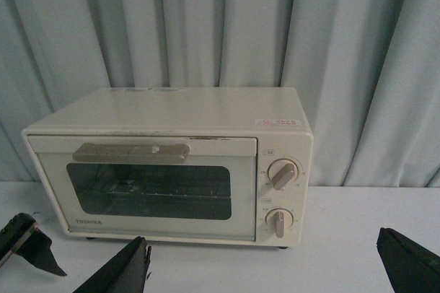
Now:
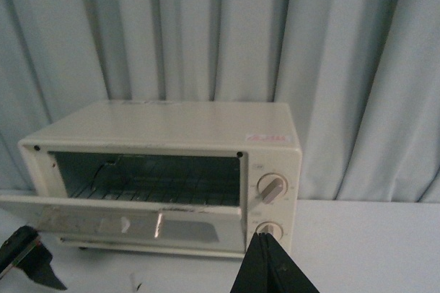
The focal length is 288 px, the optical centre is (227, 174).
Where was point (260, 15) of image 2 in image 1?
out of view
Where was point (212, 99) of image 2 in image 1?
[217, 85]
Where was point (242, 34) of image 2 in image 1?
[248, 16]
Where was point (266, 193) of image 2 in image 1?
[277, 179]
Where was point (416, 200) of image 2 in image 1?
[424, 185]
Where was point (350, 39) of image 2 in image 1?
[360, 19]
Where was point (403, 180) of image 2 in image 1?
[412, 166]
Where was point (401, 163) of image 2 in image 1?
[410, 148]
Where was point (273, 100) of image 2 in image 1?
[279, 85]
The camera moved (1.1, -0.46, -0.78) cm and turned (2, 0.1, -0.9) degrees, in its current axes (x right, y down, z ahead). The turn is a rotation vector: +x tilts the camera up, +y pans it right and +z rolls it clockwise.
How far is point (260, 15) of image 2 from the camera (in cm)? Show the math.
Same point in image 1: out of view, so can't triangulate
Estimated depth: about 43.7 cm
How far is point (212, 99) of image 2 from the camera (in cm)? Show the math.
Same point in image 1: (217, 85)
Lens distortion: small
Without the rotation = (217, 85) rotated by (-2, -0.1, 0.9) degrees = (218, 96)
Shift in x = 218 - 212 = 6 px, too small to triangulate
Estimated depth: about 51.8 cm
